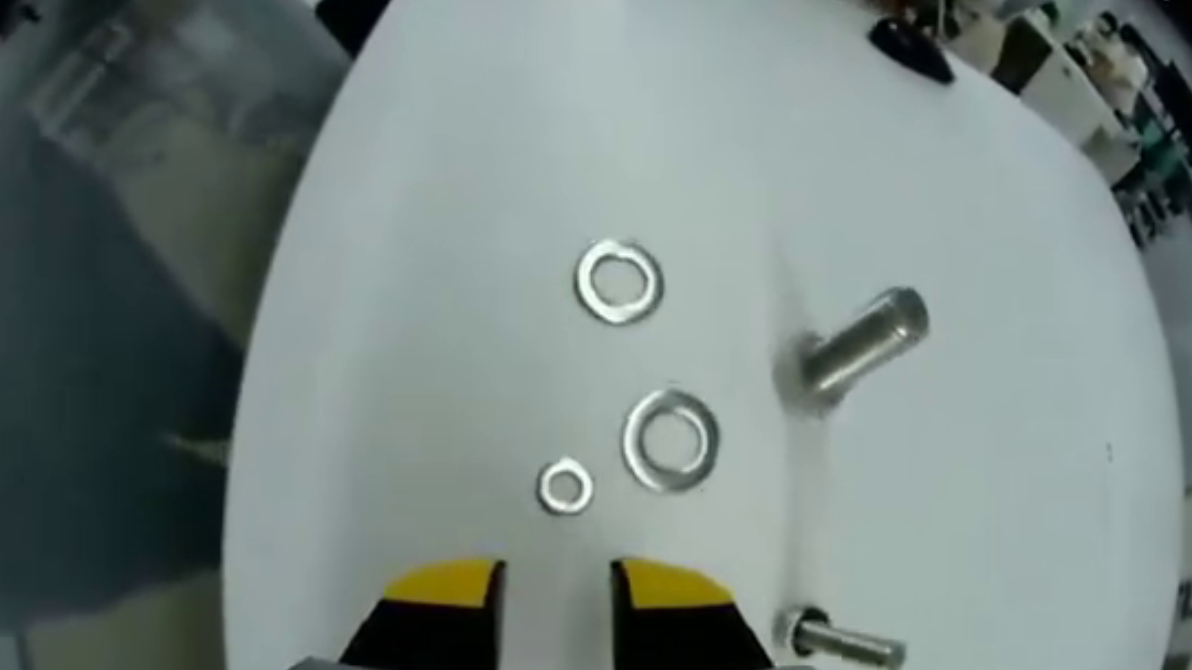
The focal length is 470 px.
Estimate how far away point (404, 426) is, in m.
0.160
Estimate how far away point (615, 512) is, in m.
0.150
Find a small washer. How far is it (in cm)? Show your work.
Pixel: (629, 254)
Endpoints: (576, 283), (662, 283)
Span in the image = 662 - 576 = 86 px
True span ~ 3.4 cm
Depth = focal length * true span / span in the image = 470 * 3.4 / 86 = 18.6 cm
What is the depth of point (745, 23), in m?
0.256
